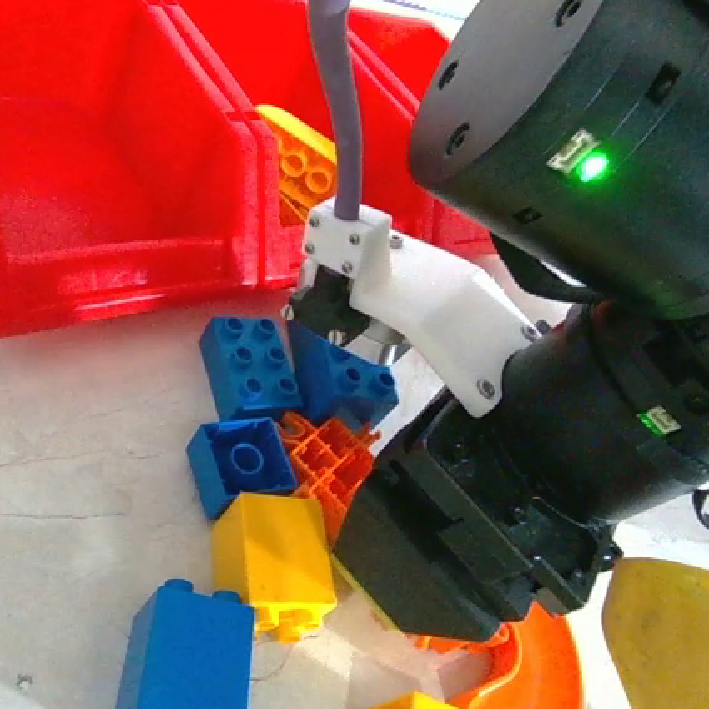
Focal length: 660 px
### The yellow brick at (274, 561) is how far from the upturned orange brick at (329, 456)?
60 mm.

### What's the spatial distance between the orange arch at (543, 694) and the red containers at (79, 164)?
319 mm.

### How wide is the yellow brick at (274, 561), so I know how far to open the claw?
43 mm.

